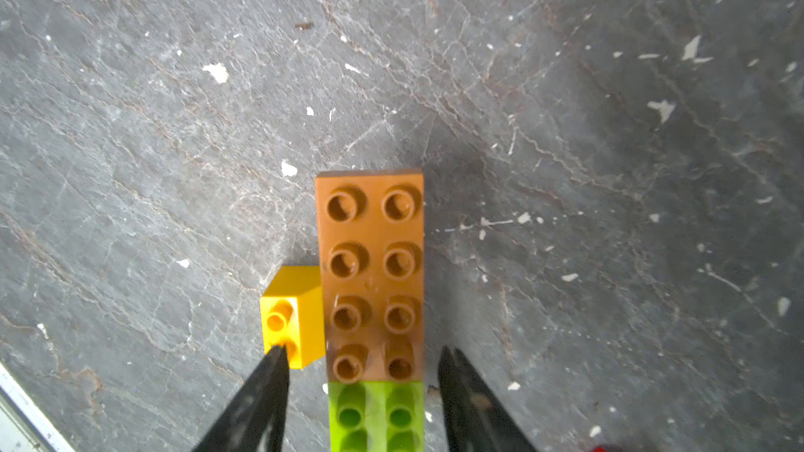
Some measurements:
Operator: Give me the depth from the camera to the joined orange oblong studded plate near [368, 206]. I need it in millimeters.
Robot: 92
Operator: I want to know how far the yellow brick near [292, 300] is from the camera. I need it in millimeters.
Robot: 133
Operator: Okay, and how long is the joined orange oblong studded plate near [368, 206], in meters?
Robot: 0.062
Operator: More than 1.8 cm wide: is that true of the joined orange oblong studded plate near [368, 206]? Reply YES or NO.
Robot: YES
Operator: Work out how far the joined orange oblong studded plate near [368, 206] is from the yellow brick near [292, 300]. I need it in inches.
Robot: 2.6
